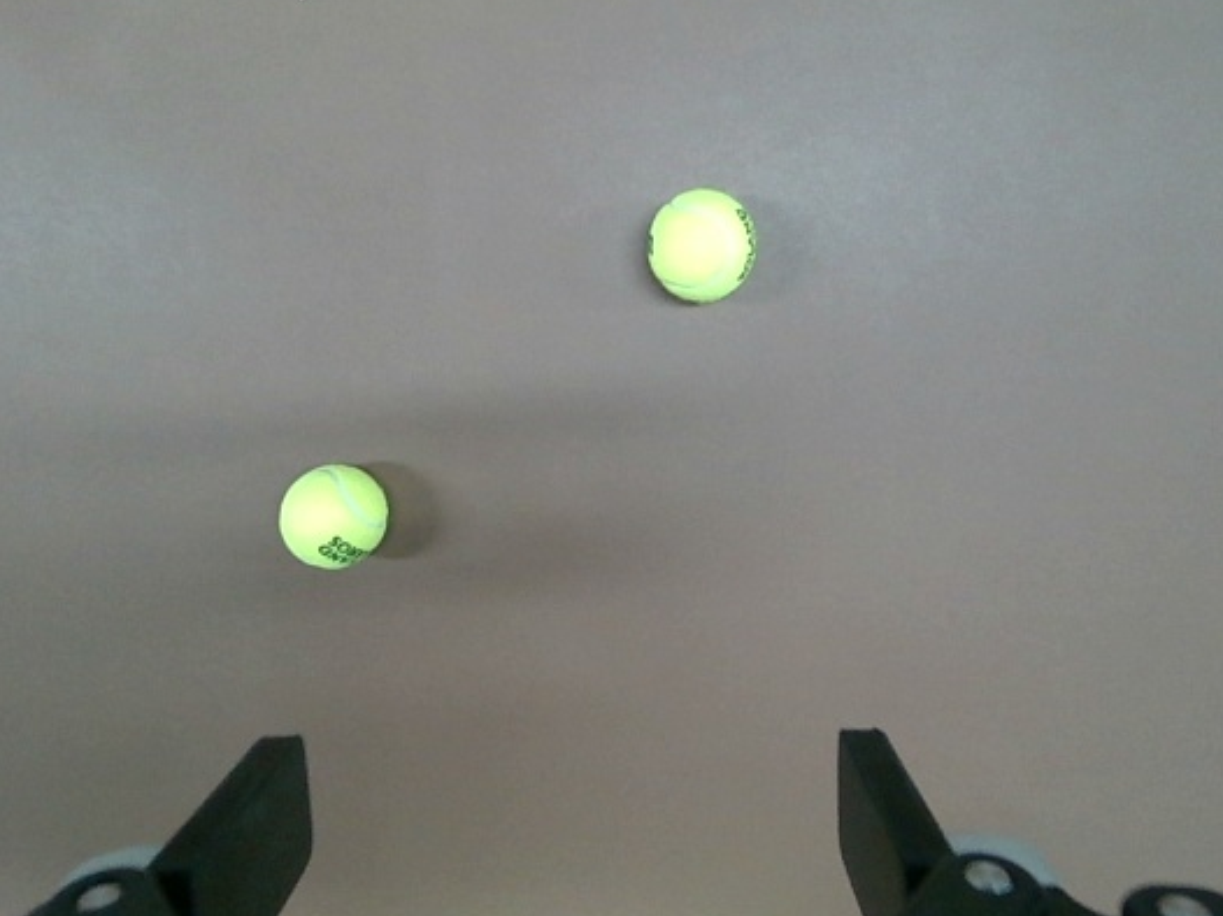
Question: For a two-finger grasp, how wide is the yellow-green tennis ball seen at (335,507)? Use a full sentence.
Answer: The yellow-green tennis ball seen at (335,507) has a width of 6.6 centimetres.

